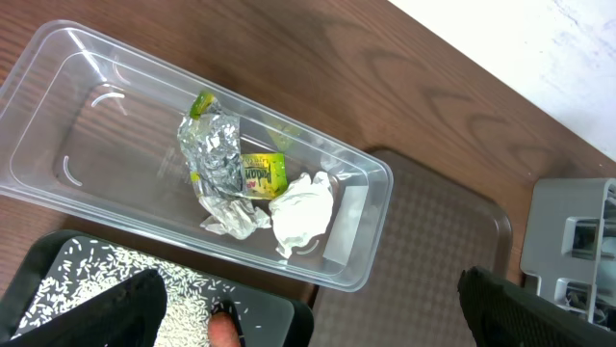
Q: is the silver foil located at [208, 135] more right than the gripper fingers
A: No.
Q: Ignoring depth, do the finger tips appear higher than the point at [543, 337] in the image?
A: Yes.
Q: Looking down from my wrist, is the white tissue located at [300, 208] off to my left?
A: Yes.
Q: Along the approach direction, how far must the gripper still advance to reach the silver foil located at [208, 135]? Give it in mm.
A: Approximately 190 mm.
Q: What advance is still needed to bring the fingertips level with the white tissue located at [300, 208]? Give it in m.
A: Roughly 0.228 m.
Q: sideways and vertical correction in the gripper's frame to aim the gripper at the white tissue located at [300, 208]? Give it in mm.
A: Left: 11 mm; down: 117 mm.
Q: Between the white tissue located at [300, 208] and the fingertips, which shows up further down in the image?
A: The fingertips.
